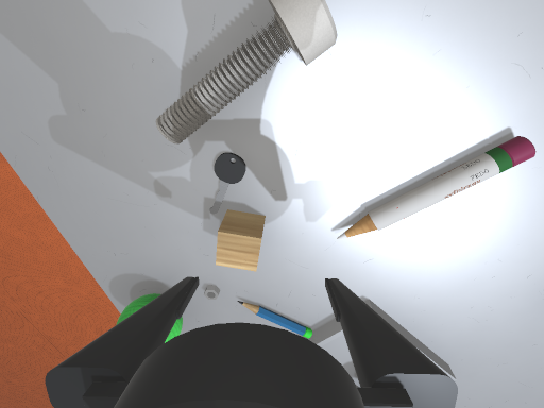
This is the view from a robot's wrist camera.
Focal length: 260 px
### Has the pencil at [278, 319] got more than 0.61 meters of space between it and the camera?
No

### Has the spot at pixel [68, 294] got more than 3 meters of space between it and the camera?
No

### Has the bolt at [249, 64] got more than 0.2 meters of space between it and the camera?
No

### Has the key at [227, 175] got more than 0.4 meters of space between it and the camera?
No

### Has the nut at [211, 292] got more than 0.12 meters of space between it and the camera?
Yes

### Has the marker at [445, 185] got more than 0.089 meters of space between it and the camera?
Yes

